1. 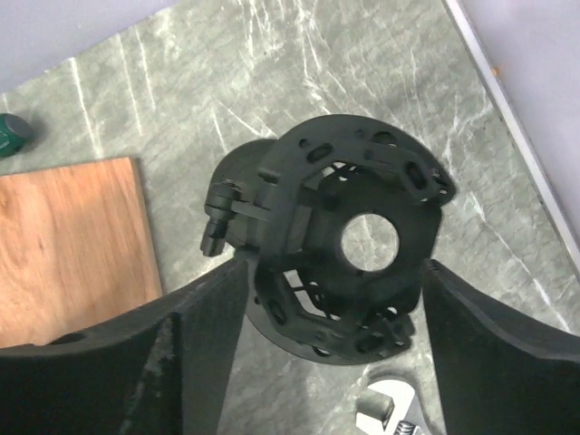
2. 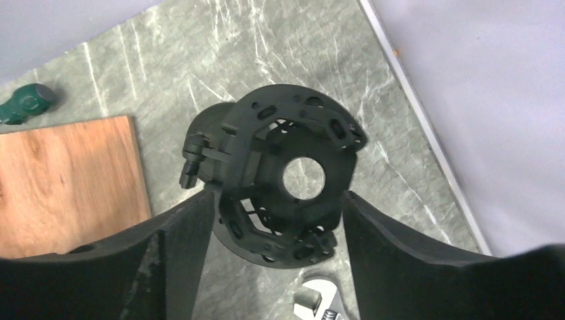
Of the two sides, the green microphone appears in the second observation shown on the left.
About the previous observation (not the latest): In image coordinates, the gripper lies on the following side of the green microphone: right.
